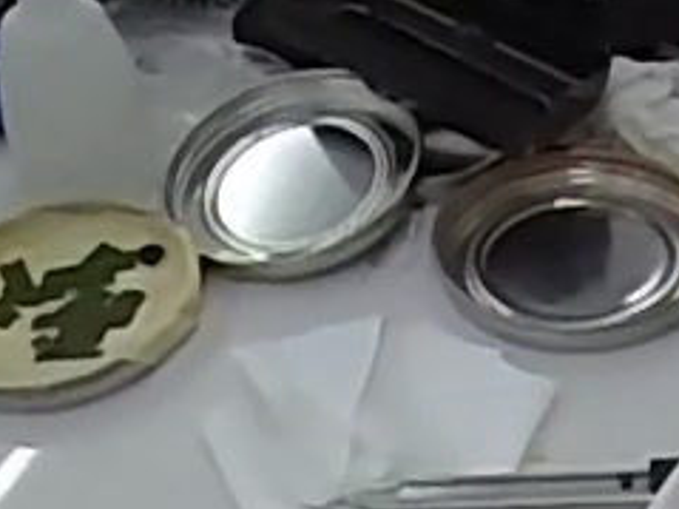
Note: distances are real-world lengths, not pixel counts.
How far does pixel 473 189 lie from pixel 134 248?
0.10m

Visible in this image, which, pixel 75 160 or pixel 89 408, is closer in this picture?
pixel 89 408

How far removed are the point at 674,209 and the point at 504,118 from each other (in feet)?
0.19

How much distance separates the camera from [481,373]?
0.42 m

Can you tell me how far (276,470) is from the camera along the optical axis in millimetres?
398

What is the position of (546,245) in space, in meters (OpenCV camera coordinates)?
(0.061, -0.003, 0.475)

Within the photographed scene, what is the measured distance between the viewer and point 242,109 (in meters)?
0.51

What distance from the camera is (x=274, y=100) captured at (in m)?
0.51

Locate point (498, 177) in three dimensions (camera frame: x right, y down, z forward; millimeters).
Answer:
(47, -23, 477)

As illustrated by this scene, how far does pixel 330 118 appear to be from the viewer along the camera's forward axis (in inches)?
19.94

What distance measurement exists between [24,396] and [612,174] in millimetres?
182

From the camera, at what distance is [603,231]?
475mm

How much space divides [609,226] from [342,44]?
3.83 inches

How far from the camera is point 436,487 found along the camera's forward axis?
15.30 inches

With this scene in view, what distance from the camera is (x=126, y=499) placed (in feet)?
1.32

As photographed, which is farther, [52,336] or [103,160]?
[103,160]

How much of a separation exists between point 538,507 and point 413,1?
19.9cm

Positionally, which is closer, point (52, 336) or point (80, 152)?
point (52, 336)

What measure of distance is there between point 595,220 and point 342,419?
0.381ft

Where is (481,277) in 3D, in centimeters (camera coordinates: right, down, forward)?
(4.0, 0.6, 45.5)

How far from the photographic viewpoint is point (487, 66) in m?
0.50
